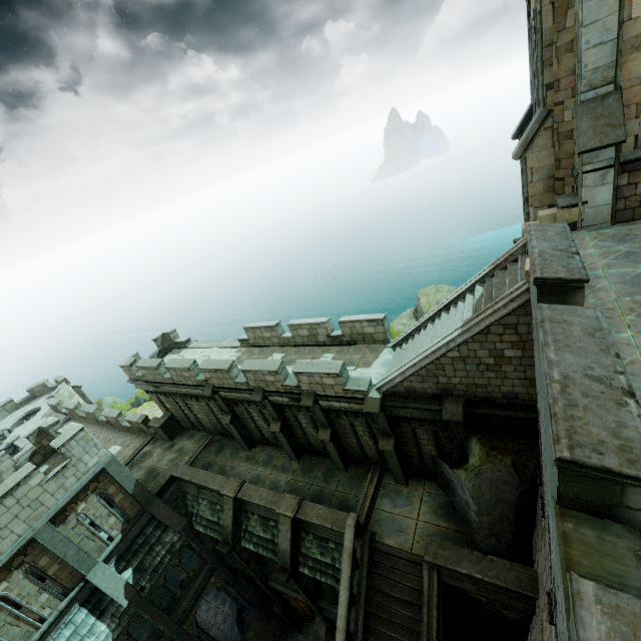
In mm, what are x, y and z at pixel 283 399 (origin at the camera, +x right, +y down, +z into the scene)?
(-1663, 3576, 14578)

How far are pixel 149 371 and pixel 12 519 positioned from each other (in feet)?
27.3

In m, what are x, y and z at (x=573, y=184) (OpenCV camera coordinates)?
(7.45, -4.00, 9.45)

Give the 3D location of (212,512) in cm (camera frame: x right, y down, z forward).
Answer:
(-563, 1003, 1677)

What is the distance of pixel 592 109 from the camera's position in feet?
26.1

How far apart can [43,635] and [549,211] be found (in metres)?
24.6

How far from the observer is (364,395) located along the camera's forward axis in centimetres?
1205

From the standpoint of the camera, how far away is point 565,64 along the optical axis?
27.2 feet

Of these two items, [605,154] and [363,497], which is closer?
[605,154]

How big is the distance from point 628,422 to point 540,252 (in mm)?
3591

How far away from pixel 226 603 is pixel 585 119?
100 ft

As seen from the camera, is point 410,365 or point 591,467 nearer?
point 591,467

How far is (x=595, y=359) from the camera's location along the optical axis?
11.0ft

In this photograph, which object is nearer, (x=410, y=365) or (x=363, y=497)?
(x=410, y=365)

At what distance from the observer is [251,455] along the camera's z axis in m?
18.2

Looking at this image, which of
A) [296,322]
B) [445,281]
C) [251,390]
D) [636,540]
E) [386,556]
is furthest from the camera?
[445,281]

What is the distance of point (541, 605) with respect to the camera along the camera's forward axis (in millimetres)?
8523

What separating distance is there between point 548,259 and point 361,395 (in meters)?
8.19

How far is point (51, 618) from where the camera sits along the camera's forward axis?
13.4m

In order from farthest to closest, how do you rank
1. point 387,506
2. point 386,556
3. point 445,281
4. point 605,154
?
point 445,281 > point 387,506 > point 386,556 > point 605,154

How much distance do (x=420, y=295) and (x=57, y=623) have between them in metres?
26.5

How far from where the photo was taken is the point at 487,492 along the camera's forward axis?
10039 millimetres

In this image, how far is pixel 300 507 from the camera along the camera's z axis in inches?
541
